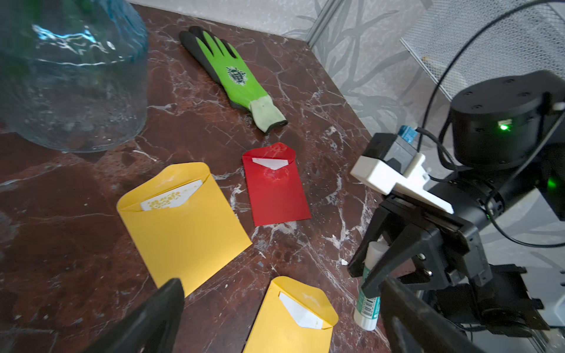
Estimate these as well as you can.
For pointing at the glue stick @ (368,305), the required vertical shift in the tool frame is down.
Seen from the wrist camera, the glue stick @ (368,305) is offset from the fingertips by 0.09 meters to the right.
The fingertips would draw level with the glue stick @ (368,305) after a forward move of 0.06 meters.
